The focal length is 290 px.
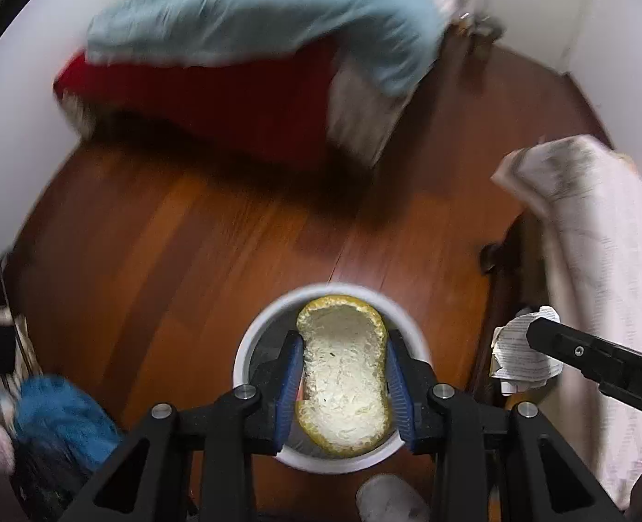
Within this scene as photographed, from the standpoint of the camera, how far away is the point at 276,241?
724 millimetres

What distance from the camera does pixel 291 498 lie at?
0.451 meters

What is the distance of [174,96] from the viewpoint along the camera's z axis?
25.36 inches

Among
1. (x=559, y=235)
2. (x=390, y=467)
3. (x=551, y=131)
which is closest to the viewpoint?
(x=559, y=235)

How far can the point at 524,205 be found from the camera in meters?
0.458

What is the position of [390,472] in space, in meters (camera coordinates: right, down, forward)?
(0.139, 0.450, 0.467)

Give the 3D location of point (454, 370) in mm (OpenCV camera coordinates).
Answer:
(298, 247, 556)

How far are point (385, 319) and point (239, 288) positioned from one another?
0.425 m

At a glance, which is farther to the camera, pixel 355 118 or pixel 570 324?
pixel 355 118

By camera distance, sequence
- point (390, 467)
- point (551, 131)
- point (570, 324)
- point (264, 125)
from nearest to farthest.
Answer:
point (570, 324) → point (390, 467) → point (264, 125) → point (551, 131)

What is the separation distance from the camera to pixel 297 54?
44.0 centimetres

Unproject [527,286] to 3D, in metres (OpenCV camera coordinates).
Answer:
(0.454, 0.057, 0.505)

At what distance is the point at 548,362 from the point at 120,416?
85.6 centimetres

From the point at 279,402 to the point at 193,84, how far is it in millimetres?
786

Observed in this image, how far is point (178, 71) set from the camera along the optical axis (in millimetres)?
556

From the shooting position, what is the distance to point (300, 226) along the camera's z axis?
741mm

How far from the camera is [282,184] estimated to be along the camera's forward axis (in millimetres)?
809

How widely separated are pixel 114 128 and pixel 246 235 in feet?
3.750

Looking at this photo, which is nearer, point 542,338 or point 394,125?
point 542,338

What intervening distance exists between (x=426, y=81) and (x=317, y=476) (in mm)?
1523

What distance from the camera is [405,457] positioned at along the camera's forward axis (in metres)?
0.480

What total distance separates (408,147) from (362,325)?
0.897 meters

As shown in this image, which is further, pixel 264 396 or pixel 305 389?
pixel 305 389
